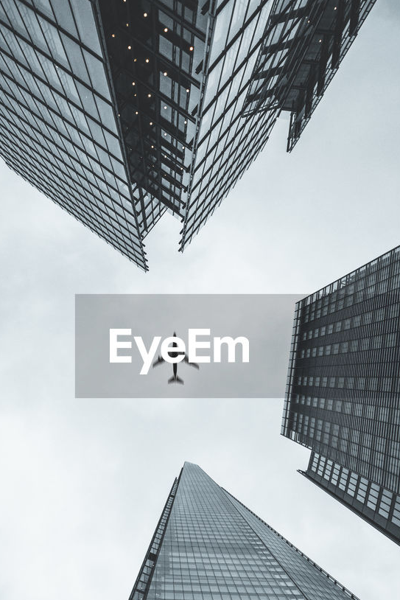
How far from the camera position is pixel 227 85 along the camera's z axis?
2453 cm

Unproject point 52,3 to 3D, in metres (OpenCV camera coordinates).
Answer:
(-5.90, -11.55, 17.62)

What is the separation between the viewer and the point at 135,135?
28554mm

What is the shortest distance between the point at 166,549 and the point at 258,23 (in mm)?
67031

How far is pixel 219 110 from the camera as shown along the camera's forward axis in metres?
26.9

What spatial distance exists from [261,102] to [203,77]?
24039 millimetres

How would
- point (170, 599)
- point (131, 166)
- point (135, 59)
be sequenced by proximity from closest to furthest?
point (135, 59)
point (131, 166)
point (170, 599)

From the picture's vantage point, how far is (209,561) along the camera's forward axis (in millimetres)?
59022

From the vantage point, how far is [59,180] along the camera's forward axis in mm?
47353

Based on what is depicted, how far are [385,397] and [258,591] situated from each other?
32.9 m

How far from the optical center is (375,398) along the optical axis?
218 ft

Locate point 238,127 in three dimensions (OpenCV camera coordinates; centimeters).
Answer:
(299, -1408, 3722)

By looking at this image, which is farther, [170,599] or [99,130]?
[170,599]

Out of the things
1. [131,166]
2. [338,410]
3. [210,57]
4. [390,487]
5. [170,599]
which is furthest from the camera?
[338,410]

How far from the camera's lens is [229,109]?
29211mm

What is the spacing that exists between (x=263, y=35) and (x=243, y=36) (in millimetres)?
3800

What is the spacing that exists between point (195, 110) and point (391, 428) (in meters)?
54.0

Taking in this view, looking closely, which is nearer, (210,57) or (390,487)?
(210,57)

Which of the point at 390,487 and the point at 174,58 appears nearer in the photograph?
the point at 174,58

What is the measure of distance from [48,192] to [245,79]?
4315 cm

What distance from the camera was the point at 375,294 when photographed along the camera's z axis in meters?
75.7

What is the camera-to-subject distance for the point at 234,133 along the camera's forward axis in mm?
37068

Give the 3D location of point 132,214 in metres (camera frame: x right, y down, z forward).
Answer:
(-5.88, -7.06, 36.72)
